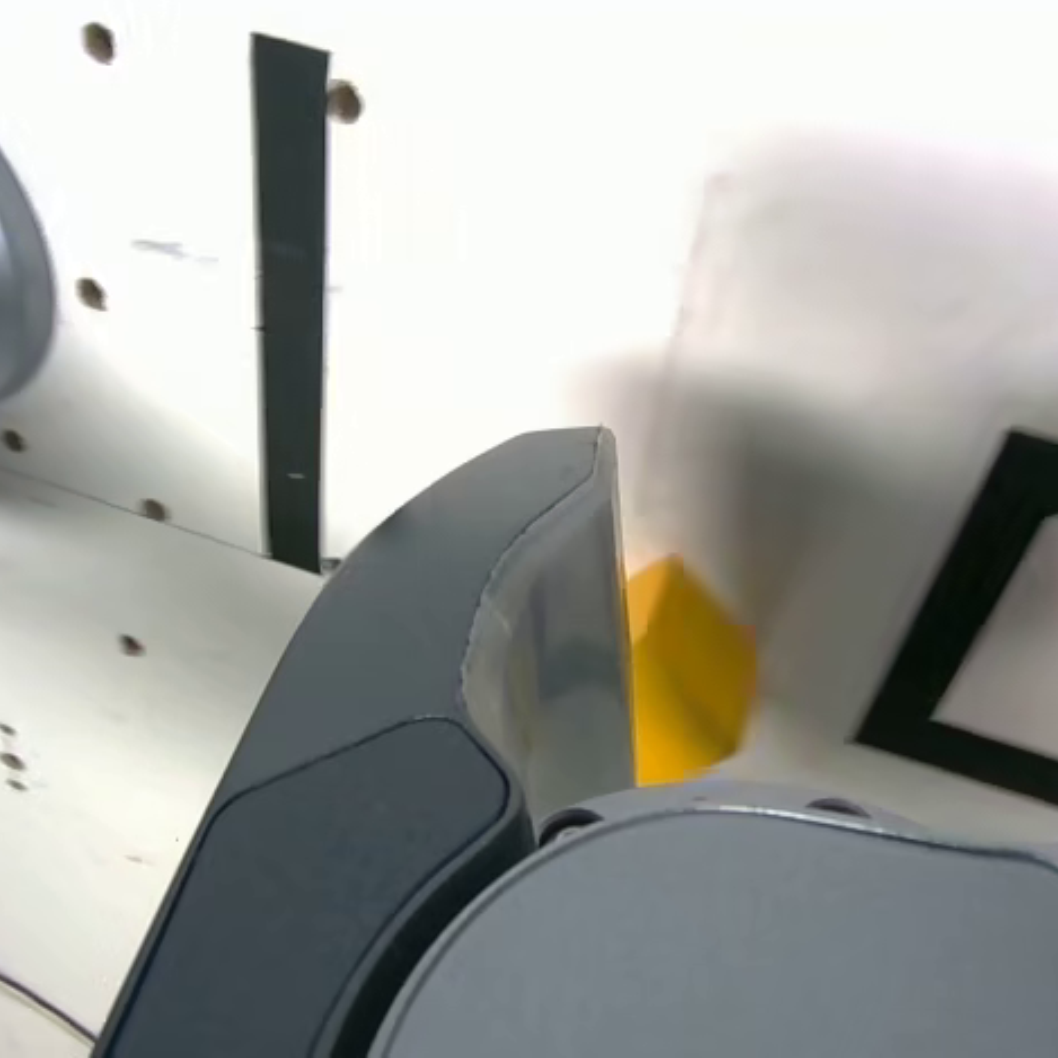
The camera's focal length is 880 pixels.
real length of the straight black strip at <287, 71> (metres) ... 0.148
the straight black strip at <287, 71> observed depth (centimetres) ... 20.2
